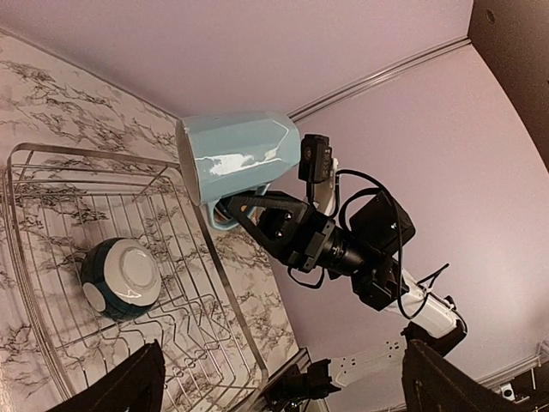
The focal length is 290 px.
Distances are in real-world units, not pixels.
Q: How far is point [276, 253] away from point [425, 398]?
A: 0.239 m.
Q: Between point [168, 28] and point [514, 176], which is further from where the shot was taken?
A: Point [514, 176].
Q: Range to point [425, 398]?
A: 0.075 m.
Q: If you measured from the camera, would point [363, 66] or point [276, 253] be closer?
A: Point [276, 253].
